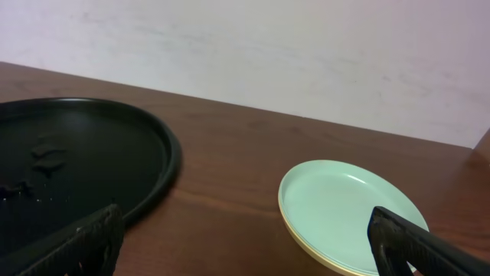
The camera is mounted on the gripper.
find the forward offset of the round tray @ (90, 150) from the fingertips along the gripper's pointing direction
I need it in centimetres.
~26.4cm.
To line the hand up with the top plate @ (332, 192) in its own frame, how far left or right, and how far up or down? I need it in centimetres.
13.4cm to the right and 15.9cm down.
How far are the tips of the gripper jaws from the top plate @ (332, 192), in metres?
~0.314m.
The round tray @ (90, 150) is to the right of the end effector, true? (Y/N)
N.
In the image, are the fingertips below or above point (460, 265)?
Above.
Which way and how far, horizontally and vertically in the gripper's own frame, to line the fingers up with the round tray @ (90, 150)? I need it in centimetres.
23.6cm to the left and 10.6cm down.
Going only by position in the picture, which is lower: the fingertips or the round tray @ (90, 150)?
The fingertips.
